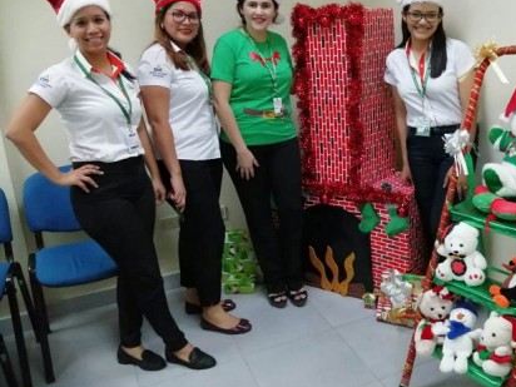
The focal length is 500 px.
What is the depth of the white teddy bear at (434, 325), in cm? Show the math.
Edge pixels: (436, 286), (430, 355)
Actual size ≈ 25.0 cm
Size in pixels = √((436 - 430)² + (355 - 286)²) = 69 px
Distance = focal length · actual size / size in pixels = 500 · 25.0 / 69 = 181.2 cm
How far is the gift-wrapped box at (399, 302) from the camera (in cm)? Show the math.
Edge pixels: (397, 270), (391, 324)
Actual size ≈ 24.6 cm
Size in pixels = √((397 - 391)² + (324 - 270)²) = 54 px
Distance = focal length · actual size / size in pixels = 500 · 24.6 / 54 = 227.8 cm
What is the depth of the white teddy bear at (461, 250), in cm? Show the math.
Edge pixels: (467, 223), (467, 285)
Actual size ≈ 21.4 cm
Size in pixels = 285 - 223 = 62 px
Distance = focal length · actual size / size in pixels = 500 · 21.4 / 62 = 172.6 cm
